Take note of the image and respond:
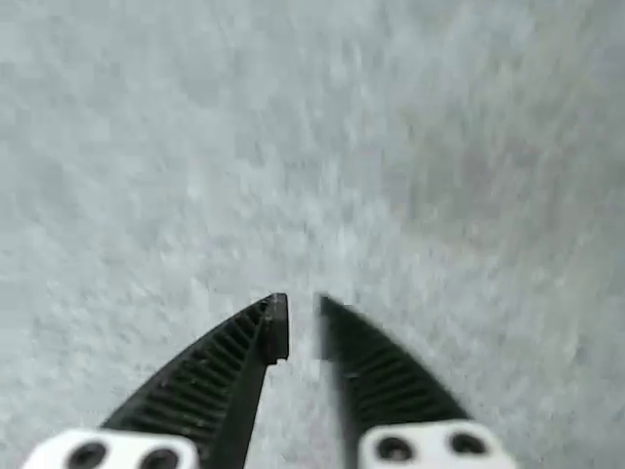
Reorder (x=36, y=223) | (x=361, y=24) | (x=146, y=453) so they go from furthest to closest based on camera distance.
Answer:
(x=36, y=223) → (x=361, y=24) → (x=146, y=453)

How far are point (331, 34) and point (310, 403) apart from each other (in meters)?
0.17

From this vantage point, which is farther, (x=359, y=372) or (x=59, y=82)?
(x=59, y=82)

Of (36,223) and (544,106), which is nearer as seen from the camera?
(544,106)

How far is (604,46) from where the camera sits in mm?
171

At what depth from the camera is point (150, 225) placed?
0.21 m

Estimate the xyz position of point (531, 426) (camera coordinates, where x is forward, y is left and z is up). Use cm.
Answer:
(21.9, -11.3, -9.6)

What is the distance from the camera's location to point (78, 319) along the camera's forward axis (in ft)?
0.73

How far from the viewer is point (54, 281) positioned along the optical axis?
0.22m

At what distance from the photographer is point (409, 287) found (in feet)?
0.67

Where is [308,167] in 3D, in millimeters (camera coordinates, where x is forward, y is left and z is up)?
(193, -3, 28)

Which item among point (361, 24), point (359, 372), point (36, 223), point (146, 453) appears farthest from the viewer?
point (36, 223)

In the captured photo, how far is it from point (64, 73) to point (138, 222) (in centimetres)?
7.0

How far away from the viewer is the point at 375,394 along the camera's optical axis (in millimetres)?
89

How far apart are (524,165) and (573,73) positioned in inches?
1.53

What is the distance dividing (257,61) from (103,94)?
6.8 centimetres

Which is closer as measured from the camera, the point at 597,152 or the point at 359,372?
the point at 359,372

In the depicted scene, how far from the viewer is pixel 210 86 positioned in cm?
18.7

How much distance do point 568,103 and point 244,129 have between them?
0.13 meters

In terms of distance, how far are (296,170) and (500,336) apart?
0.12 metres

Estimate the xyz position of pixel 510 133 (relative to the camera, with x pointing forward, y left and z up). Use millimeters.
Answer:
(183, -85, 40)

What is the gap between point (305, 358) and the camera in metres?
0.22

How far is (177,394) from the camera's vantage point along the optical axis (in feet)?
0.29
